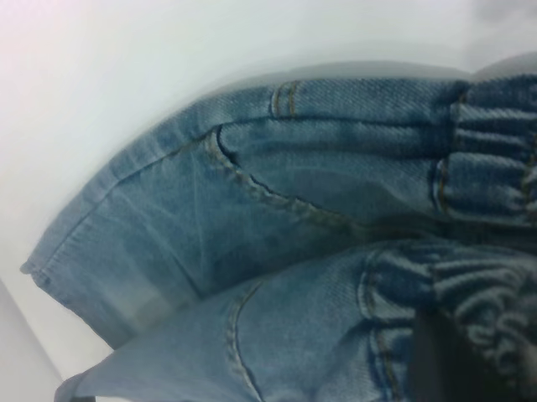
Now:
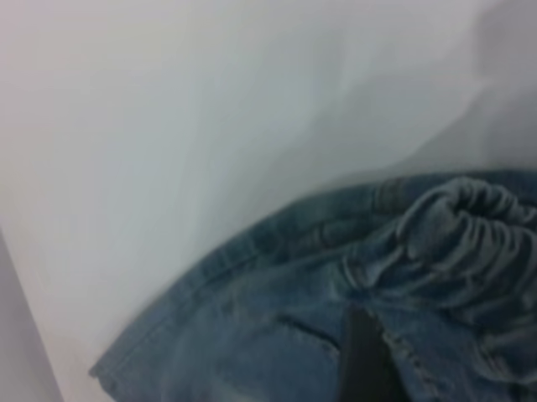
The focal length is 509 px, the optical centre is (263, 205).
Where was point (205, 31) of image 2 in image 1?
out of view
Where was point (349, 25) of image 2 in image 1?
out of view
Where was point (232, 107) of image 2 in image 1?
out of view
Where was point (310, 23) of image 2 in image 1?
out of view
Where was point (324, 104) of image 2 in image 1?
out of view
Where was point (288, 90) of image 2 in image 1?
out of view
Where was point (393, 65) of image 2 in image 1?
out of view
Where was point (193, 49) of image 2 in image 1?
out of view
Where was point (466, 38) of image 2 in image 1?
out of view
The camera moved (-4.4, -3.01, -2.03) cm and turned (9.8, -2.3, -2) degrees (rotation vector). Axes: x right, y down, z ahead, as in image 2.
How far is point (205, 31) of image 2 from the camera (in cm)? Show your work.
In image 1: out of view, so can't triangulate
Estimated depth ≈ 18.3 cm
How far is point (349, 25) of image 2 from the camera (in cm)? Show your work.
In image 1: out of view, so can't triangulate
Estimated depth ≈ 15.3 cm
